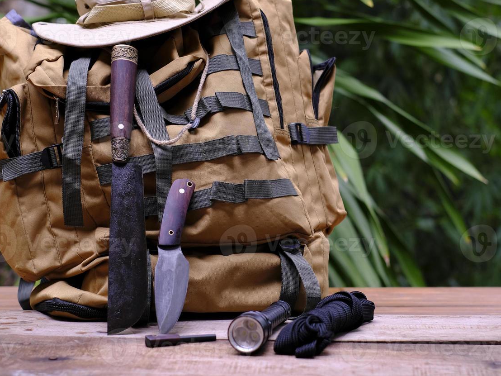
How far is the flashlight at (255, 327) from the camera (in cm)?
234.7
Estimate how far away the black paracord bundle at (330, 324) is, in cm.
236.2
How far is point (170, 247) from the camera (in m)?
2.439
